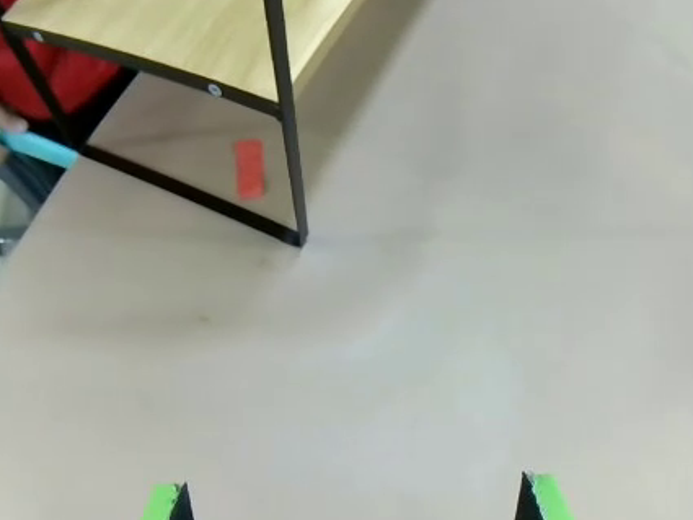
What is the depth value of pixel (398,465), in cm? 35.7 cm
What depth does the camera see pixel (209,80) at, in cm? 27.5 cm
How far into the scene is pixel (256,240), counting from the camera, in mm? 416 mm
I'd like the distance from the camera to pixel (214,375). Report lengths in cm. 37.8 cm
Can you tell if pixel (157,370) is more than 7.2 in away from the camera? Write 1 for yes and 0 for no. 1
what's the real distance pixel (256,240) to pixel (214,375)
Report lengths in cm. 10.0 cm
